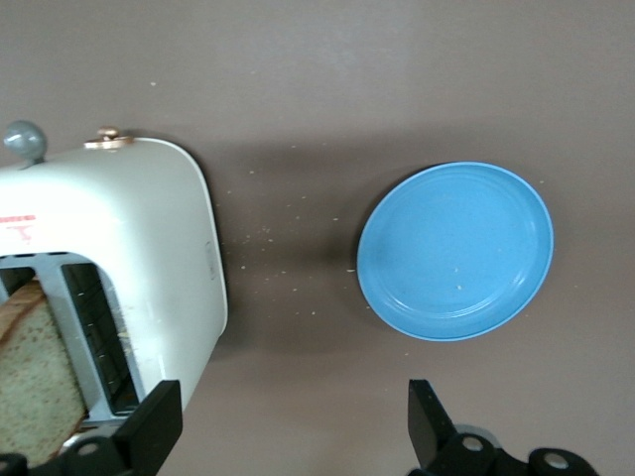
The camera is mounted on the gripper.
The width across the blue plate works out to 20cm.
